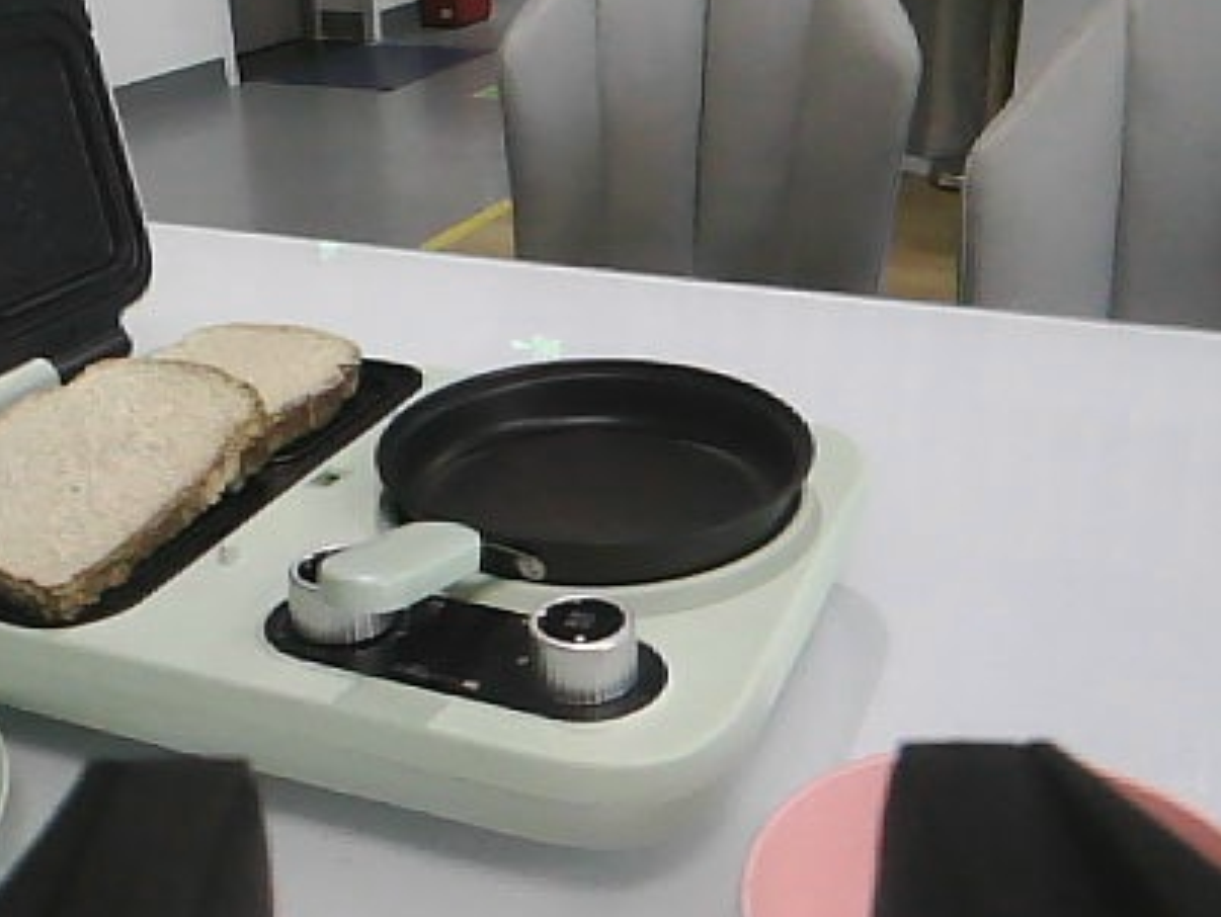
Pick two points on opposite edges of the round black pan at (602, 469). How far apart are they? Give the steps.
Actual span ≈ 15.6 cm
Opposite edges: (381, 472), (806, 472)
Span in the image = 806 − 381 = 425 px
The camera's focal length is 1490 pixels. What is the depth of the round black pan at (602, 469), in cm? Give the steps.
Depth = focal length × actual span / span in the image = 1490 × 15.6 / 425 = 54.7 cm
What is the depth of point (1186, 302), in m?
1.287
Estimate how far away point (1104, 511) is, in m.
0.667
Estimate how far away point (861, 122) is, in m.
1.707
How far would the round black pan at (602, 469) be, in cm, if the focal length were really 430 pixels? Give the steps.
Depth = focal length × actual span / span in the image = 430 × 15.6 / 425 = 15.8 cm
